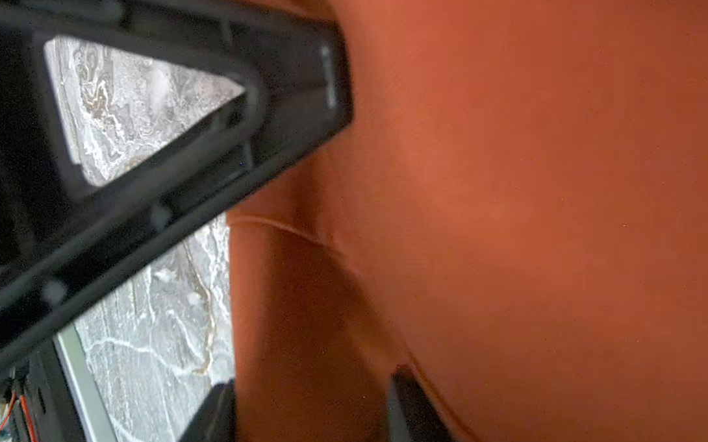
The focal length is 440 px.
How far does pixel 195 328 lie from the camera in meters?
0.173

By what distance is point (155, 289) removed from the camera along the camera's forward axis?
0.188 m

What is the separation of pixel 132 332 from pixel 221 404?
14.2 cm

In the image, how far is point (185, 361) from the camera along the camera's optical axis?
179 millimetres

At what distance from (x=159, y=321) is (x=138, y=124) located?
0.083 meters

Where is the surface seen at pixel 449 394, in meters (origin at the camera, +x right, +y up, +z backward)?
(0.020, -0.034, -0.101)

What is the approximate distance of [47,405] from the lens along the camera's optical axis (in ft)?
0.811

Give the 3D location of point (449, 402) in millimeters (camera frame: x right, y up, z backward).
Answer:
(20, -36, -102)

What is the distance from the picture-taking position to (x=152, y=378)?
0.639 ft

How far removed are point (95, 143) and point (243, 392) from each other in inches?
7.30

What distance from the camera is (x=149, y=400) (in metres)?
0.198

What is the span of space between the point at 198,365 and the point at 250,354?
8.7cm

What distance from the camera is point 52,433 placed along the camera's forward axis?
0.245 metres

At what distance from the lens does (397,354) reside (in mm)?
106

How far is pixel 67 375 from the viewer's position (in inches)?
9.96

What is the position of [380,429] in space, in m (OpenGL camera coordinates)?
(0.005, -0.042, -0.103)

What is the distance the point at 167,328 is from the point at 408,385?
0.412 feet
